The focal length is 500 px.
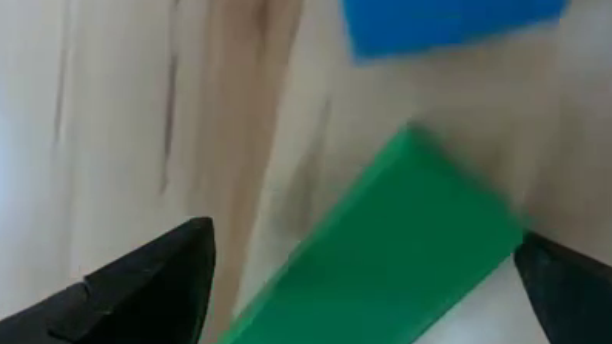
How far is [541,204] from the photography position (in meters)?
0.101

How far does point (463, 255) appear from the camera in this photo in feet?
0.330

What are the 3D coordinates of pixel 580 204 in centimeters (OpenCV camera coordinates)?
(5.6, 0.7, 9.9)

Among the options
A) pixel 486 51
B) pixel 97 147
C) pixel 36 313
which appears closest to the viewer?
pixel 36 313

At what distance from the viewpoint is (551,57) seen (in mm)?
91

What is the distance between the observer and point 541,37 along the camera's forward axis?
90mm

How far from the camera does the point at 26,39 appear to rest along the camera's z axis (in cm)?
11.2

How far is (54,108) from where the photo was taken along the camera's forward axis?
117mm

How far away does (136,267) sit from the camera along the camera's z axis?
0.267 ft

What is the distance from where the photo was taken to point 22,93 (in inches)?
4.61

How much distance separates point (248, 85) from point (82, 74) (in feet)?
0.128

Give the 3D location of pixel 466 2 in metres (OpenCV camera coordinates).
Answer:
(0.021, -0.022, 0.064)

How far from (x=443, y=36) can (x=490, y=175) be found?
0.146 ft

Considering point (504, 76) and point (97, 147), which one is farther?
point (97, 147)

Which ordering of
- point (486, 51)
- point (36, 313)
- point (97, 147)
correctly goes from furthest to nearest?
1. point (97, 147)
2. point (486, 51)
3. point (36, 313)

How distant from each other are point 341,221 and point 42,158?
7.5 centimetres

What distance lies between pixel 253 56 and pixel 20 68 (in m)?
0.056

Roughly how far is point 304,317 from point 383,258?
0.023 m

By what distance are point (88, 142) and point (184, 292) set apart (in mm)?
50

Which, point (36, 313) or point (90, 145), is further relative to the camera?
point (90, 145)

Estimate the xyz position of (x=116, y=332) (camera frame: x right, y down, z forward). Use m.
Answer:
(-0.026, 0.022, 0.069)

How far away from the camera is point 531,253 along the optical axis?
3.95 inches
